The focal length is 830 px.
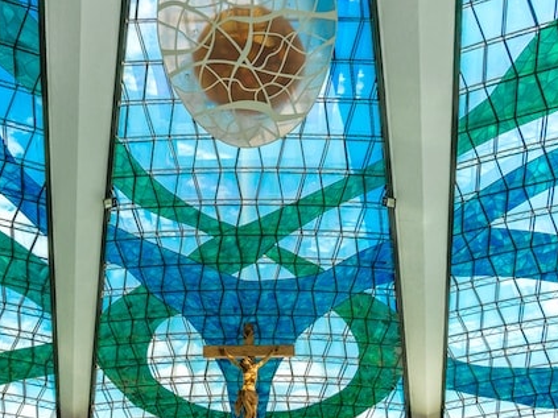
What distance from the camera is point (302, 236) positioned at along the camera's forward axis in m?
29.7

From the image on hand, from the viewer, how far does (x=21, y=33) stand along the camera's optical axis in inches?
912

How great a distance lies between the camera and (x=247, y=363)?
2114 centimetres

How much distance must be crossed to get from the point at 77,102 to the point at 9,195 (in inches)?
201

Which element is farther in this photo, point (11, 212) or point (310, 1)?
point (11, 212)

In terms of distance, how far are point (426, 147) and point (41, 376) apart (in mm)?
17436

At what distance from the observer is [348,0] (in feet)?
76.4

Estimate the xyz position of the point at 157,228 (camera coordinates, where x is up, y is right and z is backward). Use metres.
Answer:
(-0.70, -4.30, -29.14)

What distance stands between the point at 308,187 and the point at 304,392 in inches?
414

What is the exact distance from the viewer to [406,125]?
25.4 meters

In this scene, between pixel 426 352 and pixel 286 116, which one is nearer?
pixel 286 116

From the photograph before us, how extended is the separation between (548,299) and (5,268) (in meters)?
19.7

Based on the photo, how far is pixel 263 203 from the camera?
28.6 m

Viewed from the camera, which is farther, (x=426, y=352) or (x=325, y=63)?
(x=426, y=352)

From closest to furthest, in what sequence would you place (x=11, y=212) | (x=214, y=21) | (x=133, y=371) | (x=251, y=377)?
(x=214, y=21) → (x=251, y=377) → (x=11, y=212) → (x=133, y=371)

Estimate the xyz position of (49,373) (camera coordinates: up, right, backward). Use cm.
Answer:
(-647, -900, -3194)

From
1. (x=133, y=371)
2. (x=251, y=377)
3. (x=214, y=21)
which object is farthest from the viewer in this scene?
(x=133, y=371)

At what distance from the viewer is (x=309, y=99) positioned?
12709mm

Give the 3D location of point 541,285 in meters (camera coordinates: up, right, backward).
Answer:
(-2.77, 9.48, -30.41)

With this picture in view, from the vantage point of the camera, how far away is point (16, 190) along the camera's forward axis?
27.1m

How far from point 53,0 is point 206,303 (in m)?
13.8

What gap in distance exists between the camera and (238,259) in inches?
1196

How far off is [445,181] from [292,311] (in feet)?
29.2
